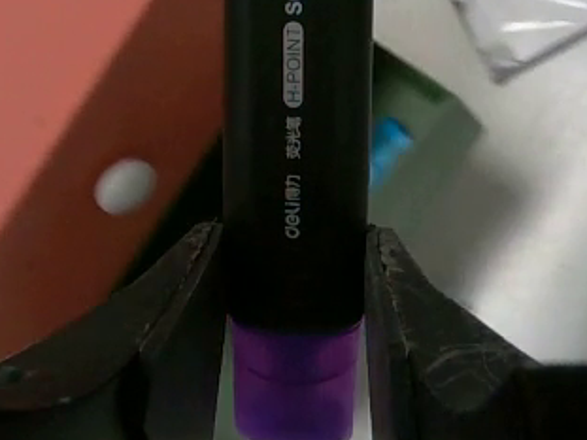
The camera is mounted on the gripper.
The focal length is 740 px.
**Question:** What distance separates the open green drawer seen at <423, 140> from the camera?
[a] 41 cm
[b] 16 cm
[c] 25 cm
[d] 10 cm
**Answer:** [c]

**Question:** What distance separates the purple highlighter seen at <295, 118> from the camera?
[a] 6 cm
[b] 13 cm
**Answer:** [b]

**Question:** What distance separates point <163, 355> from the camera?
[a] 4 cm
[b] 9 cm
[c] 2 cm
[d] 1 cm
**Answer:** [b]

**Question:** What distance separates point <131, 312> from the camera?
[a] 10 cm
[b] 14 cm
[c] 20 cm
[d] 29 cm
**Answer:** [a]

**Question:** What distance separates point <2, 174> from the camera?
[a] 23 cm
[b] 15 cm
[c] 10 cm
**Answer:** [a]

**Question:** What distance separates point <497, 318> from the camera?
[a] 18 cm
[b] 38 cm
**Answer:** [b]

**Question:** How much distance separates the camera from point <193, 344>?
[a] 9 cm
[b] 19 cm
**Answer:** [a]

